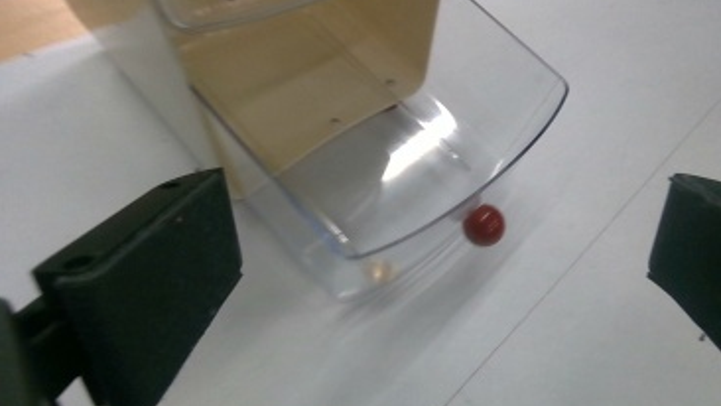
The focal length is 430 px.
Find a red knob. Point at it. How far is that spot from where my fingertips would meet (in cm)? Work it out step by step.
Where the fingertips would meet: at (434, 208), depth ≈ 10.8 cm
Red knob: at (483, 225), depth ≈ 16.8 cm
Forward = object depth - fingertip depth = 16.8 - 10.8 = 6.0 cm
Right of the fingertips ≈ 2.2 cm
Down from the fingertips ≈ 0.4 cm
Straight-line distance = √(forward² + right² + down²) = √(6.0² + 2.2² + 0.4²) = 6.4 cm
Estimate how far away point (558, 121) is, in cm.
26.8
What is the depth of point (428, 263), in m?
0.209
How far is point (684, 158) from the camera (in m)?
0.264
